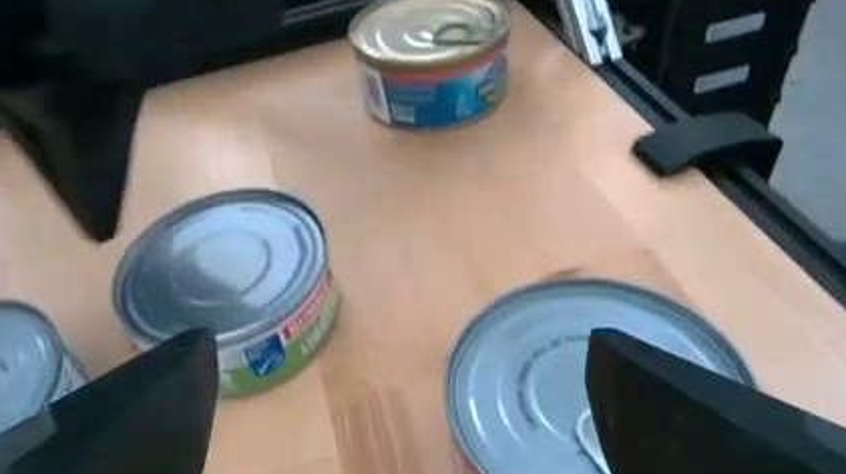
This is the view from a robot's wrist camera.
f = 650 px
### With depth held fixed, what translation aligns the gripper with the red-sided tin at 573,418?
[A] left by 2 inches; up by 2 inches [B] right by 2 inches; up by 2 inches [C] right by 2 inches; down by 2 inches [D] left by 2 inches; down by 2 inches
C

### Tell me the sideways offset of the green-sided tin at 228,288 relative to the end effector.
[A] left by 2 inches [B] right by 2 inches
A

### Going 3.3 inches along the direction the fingers point: short of the green-sided tin at 228,288 still?
[A] No [B] Yes
B

### Is the gripper going to be short of the red-sided tin at 573,418 even after moving 2 inches in the direction it points?
[A] Yes [B] No
A

